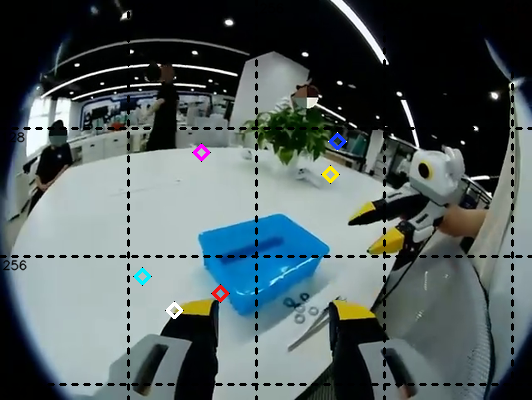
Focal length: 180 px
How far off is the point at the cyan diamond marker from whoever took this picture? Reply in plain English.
The camera is separated from the point at the cyan diamond marker by 193 mm.
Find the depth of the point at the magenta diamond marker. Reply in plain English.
The distance between the lens and the point at the magenta diamond marker is 901 mm.
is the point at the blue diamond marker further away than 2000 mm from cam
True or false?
True
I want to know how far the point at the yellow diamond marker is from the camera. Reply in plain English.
The distance between the lens and the point at the yellow diamond marker is 1057 mm.
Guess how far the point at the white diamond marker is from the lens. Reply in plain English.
Measured from the camera, the point at the white diamond marker is 171 mm away.
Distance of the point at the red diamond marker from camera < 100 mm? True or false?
False
